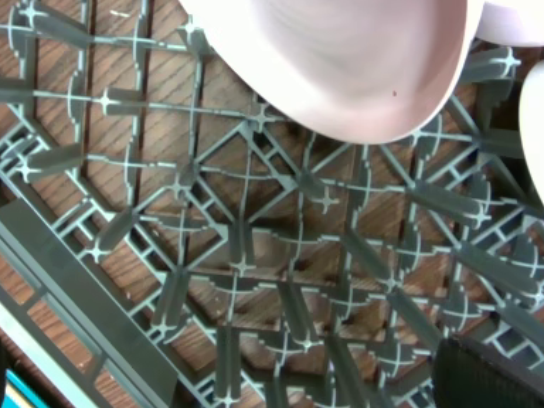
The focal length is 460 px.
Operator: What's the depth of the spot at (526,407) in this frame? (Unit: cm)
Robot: 7.4 cm
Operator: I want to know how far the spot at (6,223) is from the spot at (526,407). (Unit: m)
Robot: 0.265 m
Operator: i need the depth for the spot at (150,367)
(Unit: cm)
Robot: 29.2 cm
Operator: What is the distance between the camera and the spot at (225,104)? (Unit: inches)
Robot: 11.5 in
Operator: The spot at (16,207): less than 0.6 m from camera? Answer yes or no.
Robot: yes
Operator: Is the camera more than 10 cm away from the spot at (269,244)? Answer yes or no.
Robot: yes
